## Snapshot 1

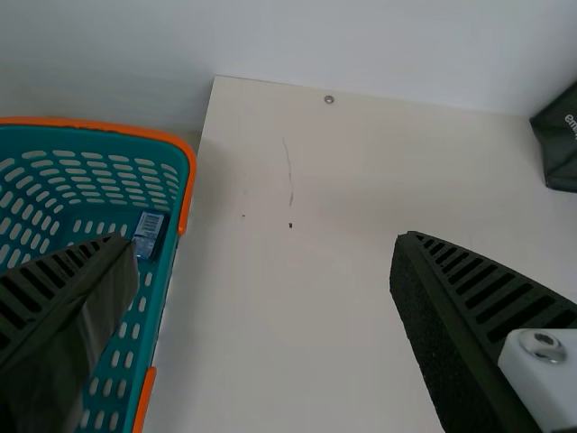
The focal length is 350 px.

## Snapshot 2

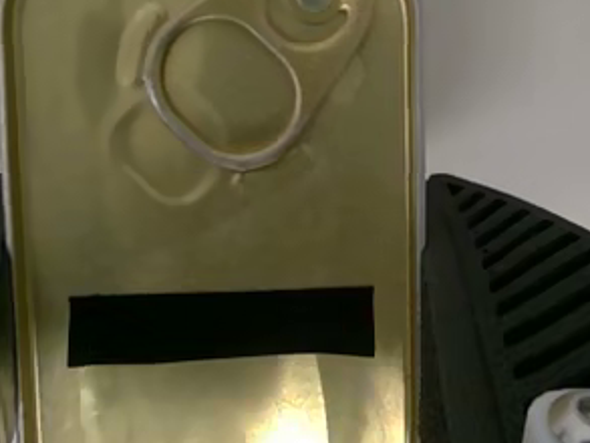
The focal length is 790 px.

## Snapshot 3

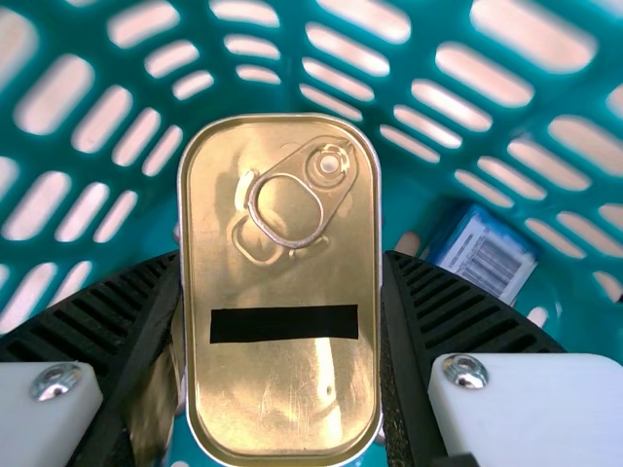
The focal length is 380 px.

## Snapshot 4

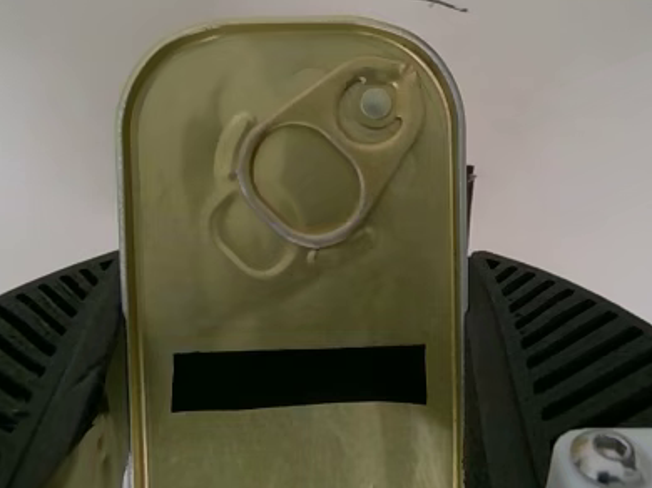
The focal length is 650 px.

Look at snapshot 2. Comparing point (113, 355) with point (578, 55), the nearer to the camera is point (113, 355).
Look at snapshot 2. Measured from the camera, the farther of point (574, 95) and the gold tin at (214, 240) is point (574, 95).
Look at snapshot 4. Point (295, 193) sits 10.9 cm from the camera.
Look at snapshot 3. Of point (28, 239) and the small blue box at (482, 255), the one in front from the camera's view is point (28, 239).
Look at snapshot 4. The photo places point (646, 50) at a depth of 22.7 cm.
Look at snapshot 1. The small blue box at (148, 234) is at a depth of 52.8 cm.
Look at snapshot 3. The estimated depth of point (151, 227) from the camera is 16.4 cm.
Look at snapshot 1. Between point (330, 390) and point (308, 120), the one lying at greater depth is point (308, 120).
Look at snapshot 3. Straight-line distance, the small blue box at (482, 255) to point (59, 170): 15.1 cm.
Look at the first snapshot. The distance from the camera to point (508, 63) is 46.2 cm.
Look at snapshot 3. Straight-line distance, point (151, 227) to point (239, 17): 9.6 cm.
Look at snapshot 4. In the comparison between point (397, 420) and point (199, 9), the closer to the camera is point (397, 420).
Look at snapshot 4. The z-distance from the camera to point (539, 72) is 22.7 cm.
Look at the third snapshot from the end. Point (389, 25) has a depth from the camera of 10.5 cm.
